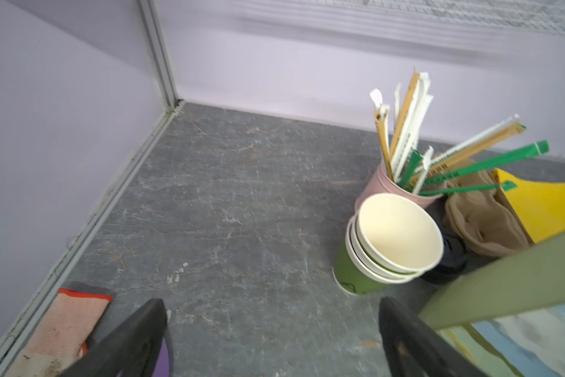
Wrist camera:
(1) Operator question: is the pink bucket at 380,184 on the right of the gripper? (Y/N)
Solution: Y
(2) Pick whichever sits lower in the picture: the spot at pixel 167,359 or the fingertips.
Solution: the spot at pixel 167,359
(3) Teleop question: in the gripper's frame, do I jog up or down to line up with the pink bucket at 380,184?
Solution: down
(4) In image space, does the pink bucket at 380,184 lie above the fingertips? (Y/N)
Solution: Y
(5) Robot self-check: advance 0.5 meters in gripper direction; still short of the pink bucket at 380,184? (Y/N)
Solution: N
